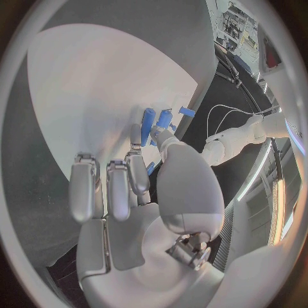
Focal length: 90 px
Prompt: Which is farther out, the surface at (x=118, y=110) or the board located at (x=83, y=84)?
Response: The surface at (x=118, y=110)

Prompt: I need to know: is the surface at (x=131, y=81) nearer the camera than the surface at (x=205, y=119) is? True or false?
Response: True

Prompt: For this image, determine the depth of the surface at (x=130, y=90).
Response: Around 89 mm

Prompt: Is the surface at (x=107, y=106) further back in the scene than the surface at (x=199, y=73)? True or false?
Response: False

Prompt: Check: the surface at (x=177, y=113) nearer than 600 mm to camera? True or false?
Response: True

